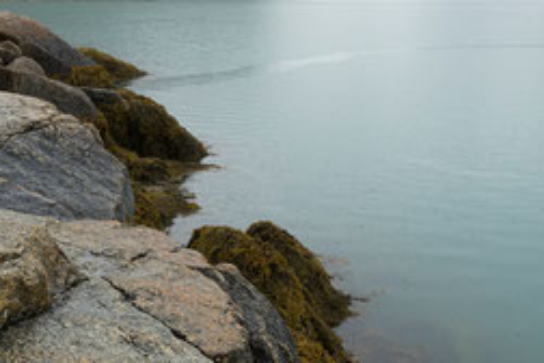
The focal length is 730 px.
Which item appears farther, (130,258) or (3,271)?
(130,258)

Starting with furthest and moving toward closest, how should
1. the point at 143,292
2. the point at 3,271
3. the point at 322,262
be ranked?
1. the point at 322,262
2. the point at 143,292
3. the point at 3,271

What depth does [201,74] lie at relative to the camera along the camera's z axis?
56.0m

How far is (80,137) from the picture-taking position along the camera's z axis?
15.0m

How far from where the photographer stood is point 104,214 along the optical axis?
42.8 ft

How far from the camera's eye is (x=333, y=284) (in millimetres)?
17276

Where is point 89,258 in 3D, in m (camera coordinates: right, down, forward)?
(-2.10, 0.86, 8.51)

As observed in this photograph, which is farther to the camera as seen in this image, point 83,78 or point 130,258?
point 83,78

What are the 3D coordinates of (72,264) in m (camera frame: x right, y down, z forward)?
(-2.13, 0.86, 7.89)

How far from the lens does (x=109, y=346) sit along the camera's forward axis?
6.44 metres

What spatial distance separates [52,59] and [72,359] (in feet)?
107

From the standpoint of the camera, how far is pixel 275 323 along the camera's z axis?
902 cm

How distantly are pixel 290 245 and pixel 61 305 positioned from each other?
29.4 feet

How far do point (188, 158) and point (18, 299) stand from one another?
2170cm

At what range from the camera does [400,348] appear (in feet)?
47.1

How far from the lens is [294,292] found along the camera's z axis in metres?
12.5

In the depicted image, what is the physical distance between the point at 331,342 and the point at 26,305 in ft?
24.6

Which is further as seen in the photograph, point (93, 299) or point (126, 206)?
point (126, 206)

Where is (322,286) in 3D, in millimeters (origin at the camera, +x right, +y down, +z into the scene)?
(1032, 2117, 15579)

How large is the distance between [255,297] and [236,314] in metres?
1.30

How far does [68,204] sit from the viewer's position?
489 inches

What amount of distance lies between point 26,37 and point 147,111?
12.6 metres

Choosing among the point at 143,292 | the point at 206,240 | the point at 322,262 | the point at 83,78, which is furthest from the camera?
the point at 83,78
